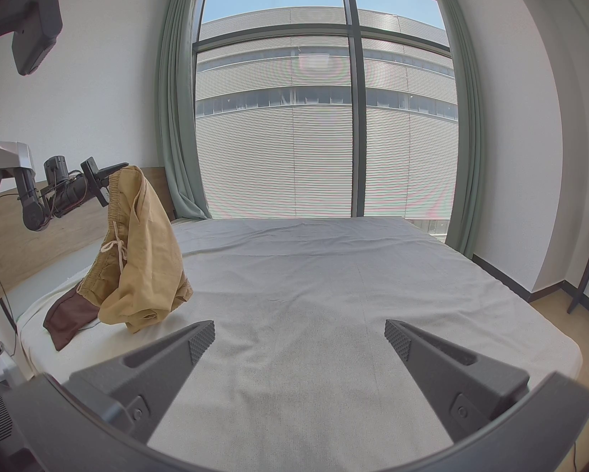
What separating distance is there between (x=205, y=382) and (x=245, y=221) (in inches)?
47.66

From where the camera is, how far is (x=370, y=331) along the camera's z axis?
0.390 m

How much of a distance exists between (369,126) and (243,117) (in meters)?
1.022

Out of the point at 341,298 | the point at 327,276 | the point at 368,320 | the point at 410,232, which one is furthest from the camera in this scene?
the point at 410,232

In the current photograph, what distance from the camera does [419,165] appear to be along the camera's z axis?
1.300m

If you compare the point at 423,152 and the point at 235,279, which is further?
the point at 423,152

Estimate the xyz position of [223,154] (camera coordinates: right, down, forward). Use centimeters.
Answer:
(-59.5, -67.6, 140.9)

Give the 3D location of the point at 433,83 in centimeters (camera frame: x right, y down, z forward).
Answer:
(121.1, -131.7, 105.5)

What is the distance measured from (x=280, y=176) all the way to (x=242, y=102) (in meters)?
0.710

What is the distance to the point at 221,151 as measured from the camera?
140.2 cm

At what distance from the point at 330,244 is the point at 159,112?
170.2 centimetres

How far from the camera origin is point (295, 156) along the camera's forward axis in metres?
1.431

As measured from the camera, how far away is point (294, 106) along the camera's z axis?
130.0 cm

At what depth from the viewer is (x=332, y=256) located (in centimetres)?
79.9

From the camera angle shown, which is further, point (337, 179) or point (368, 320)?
point (337, 179)

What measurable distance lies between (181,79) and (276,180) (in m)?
1.192

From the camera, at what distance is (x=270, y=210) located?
157.1cm

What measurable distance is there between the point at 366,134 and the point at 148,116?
5.863 ft

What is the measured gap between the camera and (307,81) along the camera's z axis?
4.033 ft

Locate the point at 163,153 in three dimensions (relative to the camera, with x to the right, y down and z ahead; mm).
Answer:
(-1067, -659, 1229)

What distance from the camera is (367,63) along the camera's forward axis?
1083 millimetres

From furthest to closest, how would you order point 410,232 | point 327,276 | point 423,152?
point 423,152
point 410,232
point 327,276
